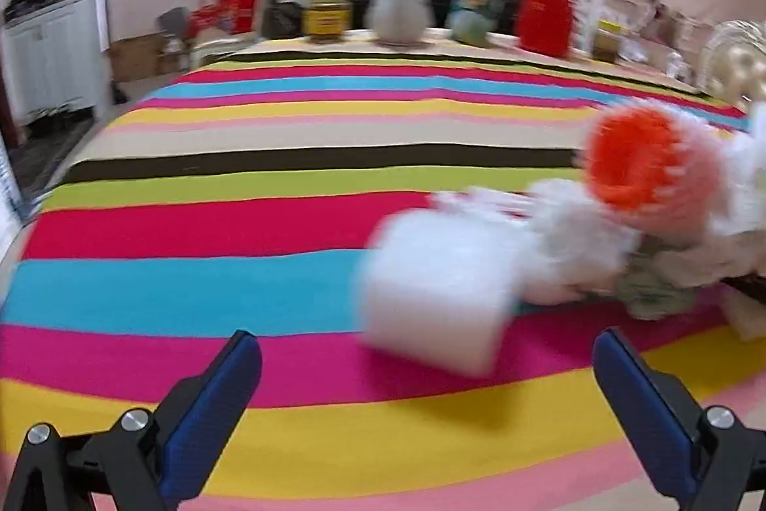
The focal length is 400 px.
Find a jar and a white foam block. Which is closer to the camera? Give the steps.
Jar: at (329, 13), depth ≈ 72.4 cm
White foam block: at (438, 288), depth ≈ 16.6 cm
Comparison: 16.6 < 72.4
Closer to the camera: white foam block
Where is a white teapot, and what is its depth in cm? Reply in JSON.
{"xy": [398, 16], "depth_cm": 71.0}
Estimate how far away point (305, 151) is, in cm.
35.8
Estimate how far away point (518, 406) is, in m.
0.173
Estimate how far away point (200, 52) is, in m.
2.277
